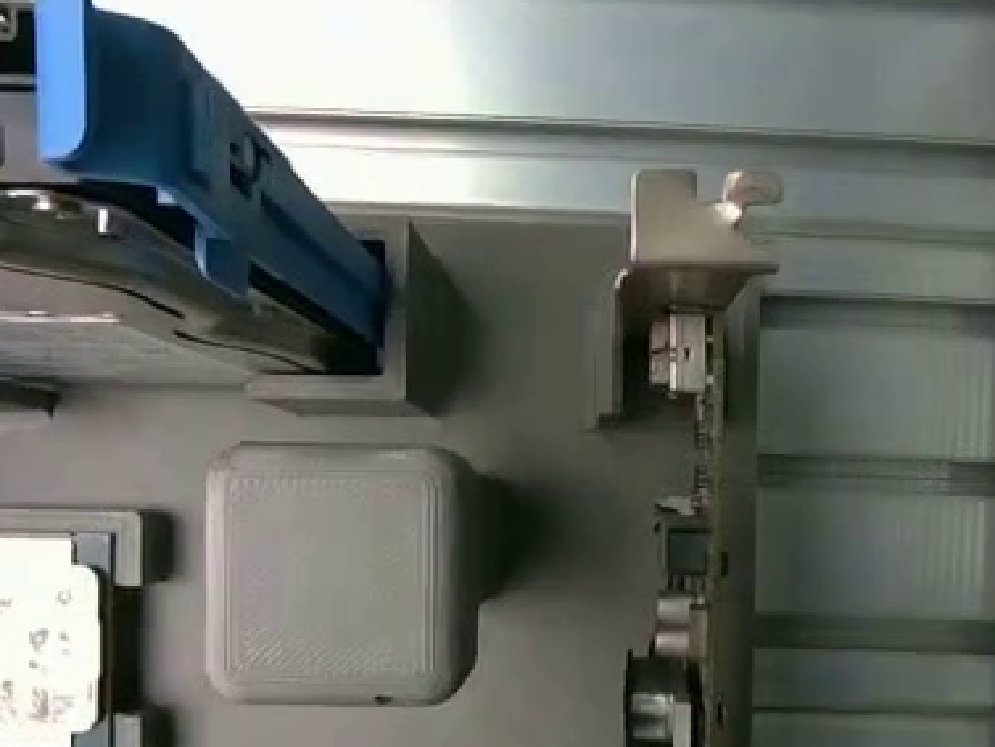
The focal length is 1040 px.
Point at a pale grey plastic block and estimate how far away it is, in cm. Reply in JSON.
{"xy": [341, 552], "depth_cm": 11.2}
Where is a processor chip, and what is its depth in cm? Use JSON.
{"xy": [6, 626], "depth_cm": 23.5}
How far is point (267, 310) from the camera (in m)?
0.161
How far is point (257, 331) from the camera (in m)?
0.168
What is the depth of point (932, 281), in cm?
25.6
